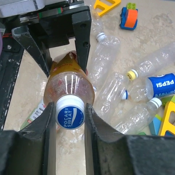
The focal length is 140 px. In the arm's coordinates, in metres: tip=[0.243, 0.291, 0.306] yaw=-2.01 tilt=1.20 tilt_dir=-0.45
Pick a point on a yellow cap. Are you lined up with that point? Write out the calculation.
Yellow cap: pixel (131, 74)
Spot straight below the gripper: (69, 126)
Error right in the image ≈ 0.186 m
Error up in the image ≈ 0.149 m
Image right, in the arm's axes = (cos(yaw), sin(yaw)) = (cos(-2.01), sin(-2.01)) = (-0.425, -0.905)
Image up, in the arm's axes = (-sin(yaw), cos(yaw)) = (0.905, -0.425)
Move = error right * image right + error up * image up = 0.186 * (-0.425, -0.905) + 0.149 * (0.905, -0.425) = (0.056, -0.232) m
Goal = tip + move = (0.243, 0.291) + (0.056, -0.232) = (0.299, 0.059) m
Distance to move = sqrt(0.056^2 + (-0.232)^2) = 0.239 m
Lined up (within 0.02 m)? 0.239 >= 0.02, so no
